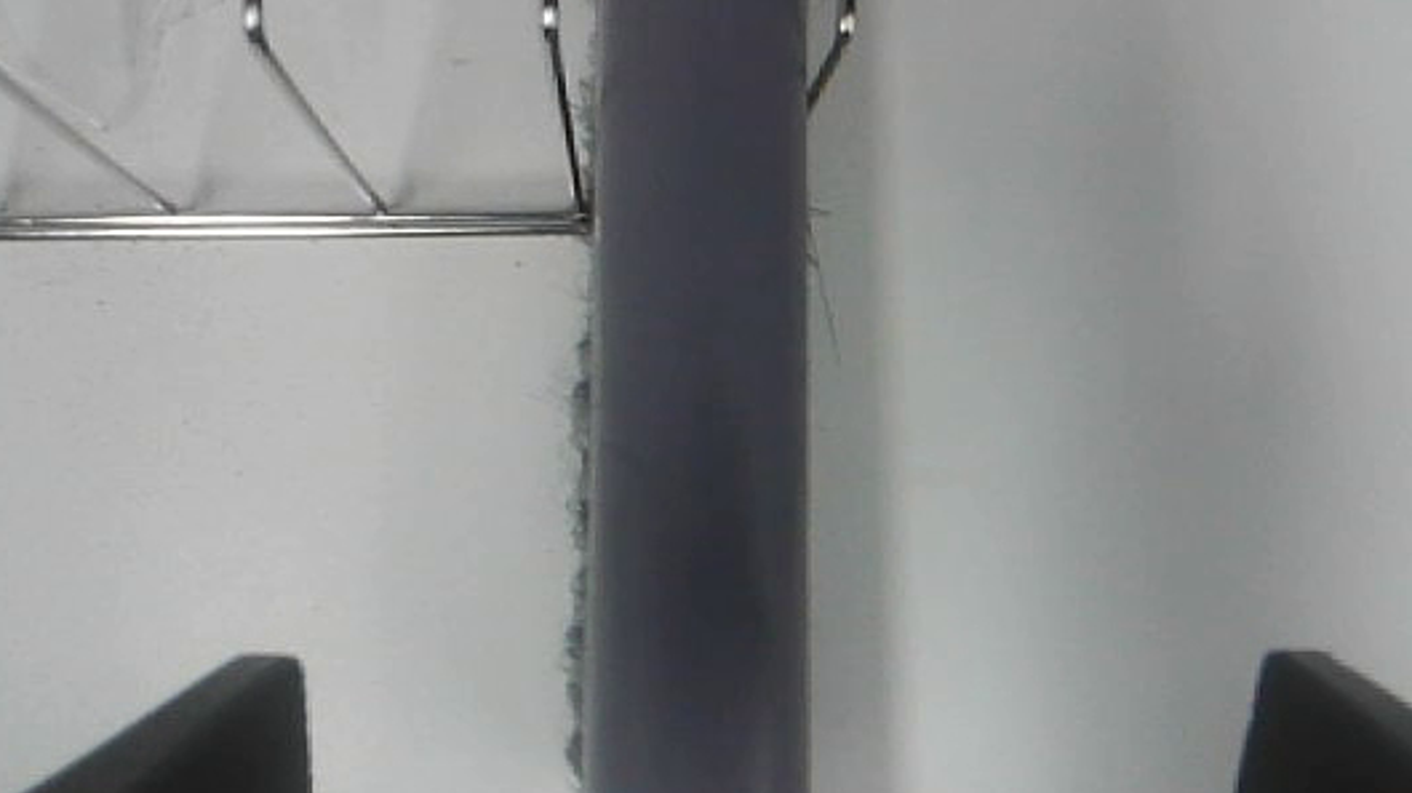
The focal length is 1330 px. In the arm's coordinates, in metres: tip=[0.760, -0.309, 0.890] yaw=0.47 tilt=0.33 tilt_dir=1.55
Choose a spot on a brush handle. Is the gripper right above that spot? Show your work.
Brush handle: at (700, 500)
Spot straight below the gripper: (714, 628)
Offset right in the image ~ -0.001 m
Offset up in the image ~ 0.015 m
Image right, in the arm's axes = (cos(yaw), sin(yaw)) = (cos(0.47), sin(0.47)) = (0.892, 0.453)
Image up, in the arm's axes = (-sin(yaw), cos(yaw)) = (-0.453, 0.892)
Move = offset right * image right + offset up * image up = -0.001 * (0.892, 0.453) + 0.015 * (-0.453, 0.892) = (-0.008, 0.013) m
New position = tip + move = (0.760, -0.309) + (-0.008, 0.013) = (0.752, -0.296) m
Length of the move = sqrt((-0.008)**2 + 0.013**2) = 0.015 m
Lined up (within 0.02 m)? 0.015 < 0.02, so yes
